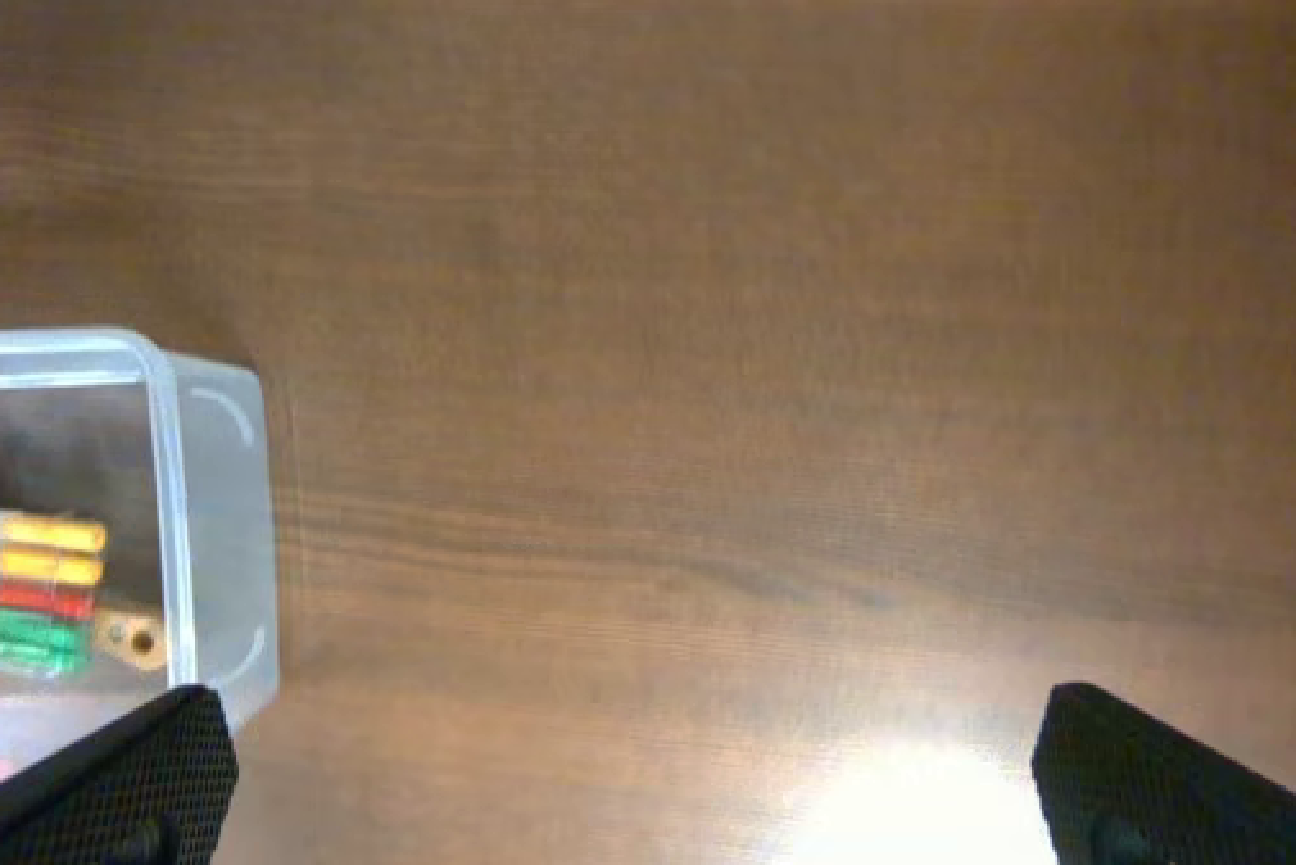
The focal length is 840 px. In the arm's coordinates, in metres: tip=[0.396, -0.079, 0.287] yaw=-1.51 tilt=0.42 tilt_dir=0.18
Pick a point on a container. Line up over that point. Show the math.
Container: at (73, 422)
Going straight down, the gripper lands at: (658, 492)
Error right in the picture ≈ -0.291 m
Error up in the picture ≈ 0.033 m
Picture right, in the arm's axes = (cos(yaw), sin(yaw)) = (cos(-1.51), sin(-1.51)) = (0.061, -0.998)
Picture up, in the arm's axes = (-sin(yaw), cos(yaw)) = (0.998, 0.061)
Move = error right * picture right + error up * picture up = -0.291 * (0.061, -0.998) + 0.033 * (0.998, 0.061) = (0.015, 0.292) m
Target = tip + move = (0.396, -0.079) + (0.015, 0.292) = (0.411, 0.213) m
Distance to move = sqrt(0.015^2 + 0.292^2) = 0.292 m
Lined up to begin with (within 0.02 m)? 0.292 >= 0.02, so no
